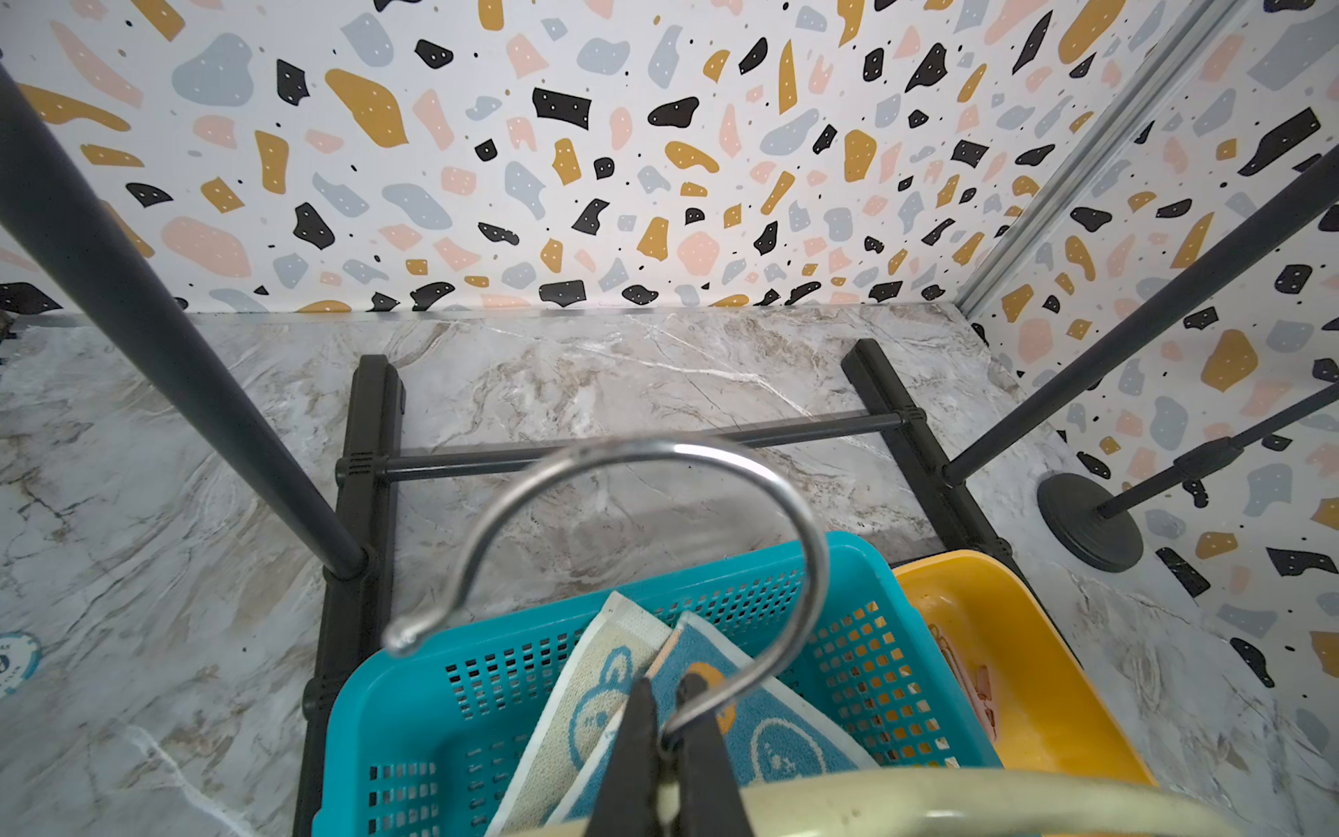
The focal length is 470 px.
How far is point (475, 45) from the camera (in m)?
0.364
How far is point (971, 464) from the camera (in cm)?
45.8
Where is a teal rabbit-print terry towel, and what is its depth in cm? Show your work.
Pixel: (621, 643)
Edges: (544, 709), (596, 743)
Apparent span = sqrt((596 - 544)^2 + (743 - 709)^2) = 62 px
Physical span: about 3.4 cm
Depth = focal length * physical span / apparent span = 470 * 3.4 / 62 = 25.8 cm
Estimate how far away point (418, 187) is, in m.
0.429
